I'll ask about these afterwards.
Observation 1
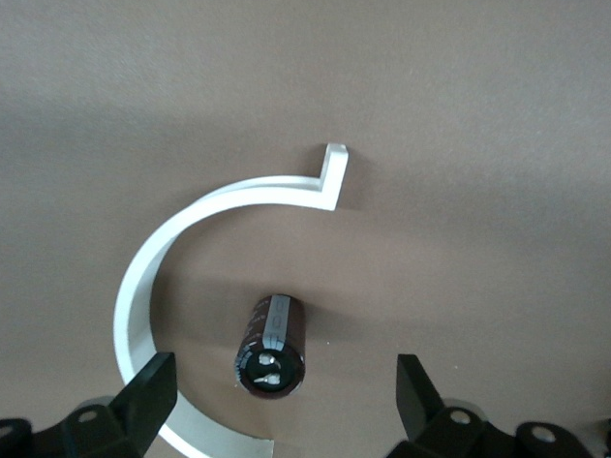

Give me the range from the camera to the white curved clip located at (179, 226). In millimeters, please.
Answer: about 160 mm
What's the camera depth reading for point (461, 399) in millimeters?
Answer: about 207 mm
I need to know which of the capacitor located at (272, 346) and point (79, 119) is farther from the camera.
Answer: point (79, 119)
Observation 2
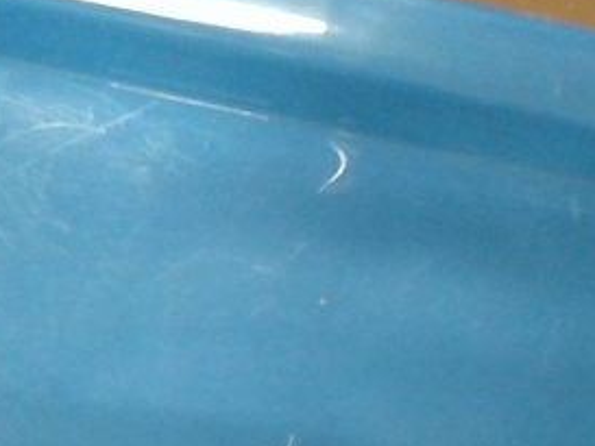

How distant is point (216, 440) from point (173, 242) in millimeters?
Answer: about 43 mm
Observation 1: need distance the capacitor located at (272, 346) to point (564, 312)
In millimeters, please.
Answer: about 155 mm
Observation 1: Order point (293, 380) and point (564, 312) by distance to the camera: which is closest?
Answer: point (293, 380)
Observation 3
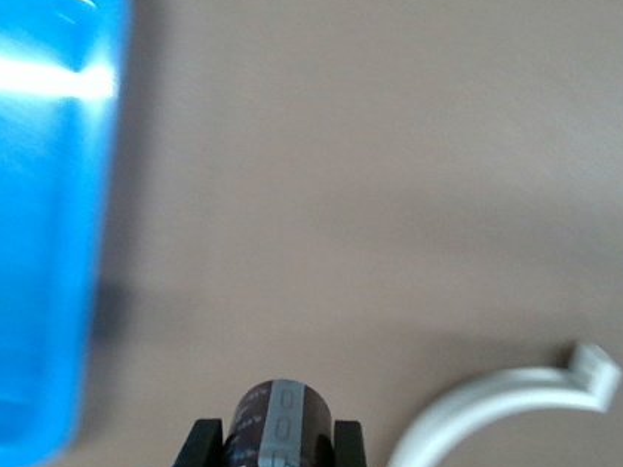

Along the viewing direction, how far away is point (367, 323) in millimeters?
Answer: about 301 mm
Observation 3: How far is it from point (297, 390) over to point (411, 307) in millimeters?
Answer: about 150 mm
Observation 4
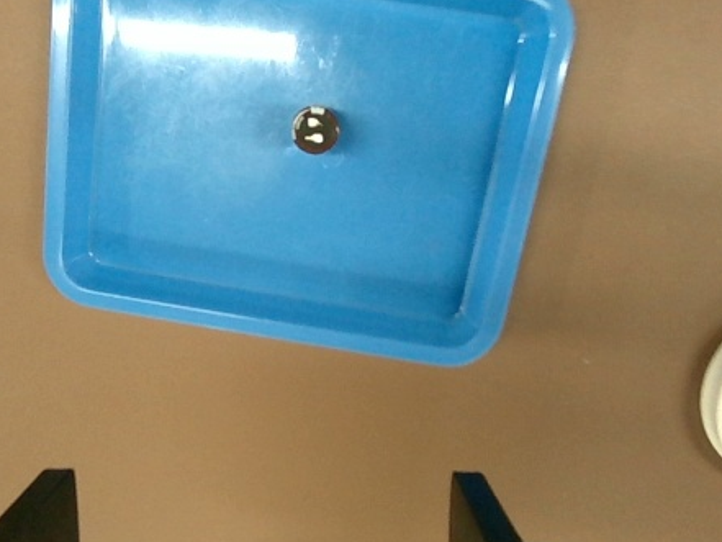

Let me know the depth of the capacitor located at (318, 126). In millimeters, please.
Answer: about 400 mm
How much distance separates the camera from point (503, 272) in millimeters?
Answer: about 450 mm
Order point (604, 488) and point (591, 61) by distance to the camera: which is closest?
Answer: point (591, 61)
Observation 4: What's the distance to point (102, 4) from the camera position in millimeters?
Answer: about 417 mm
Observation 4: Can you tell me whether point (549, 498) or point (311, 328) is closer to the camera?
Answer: point (311, 328)
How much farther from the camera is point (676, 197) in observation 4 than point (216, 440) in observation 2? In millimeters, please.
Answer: 290 mm
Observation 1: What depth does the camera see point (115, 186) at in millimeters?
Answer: about 181 mm
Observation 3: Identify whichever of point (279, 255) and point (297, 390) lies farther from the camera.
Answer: point (279, 255)
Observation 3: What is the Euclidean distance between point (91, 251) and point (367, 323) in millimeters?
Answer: about 142 mm
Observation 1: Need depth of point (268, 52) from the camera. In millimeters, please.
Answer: about 166 mm
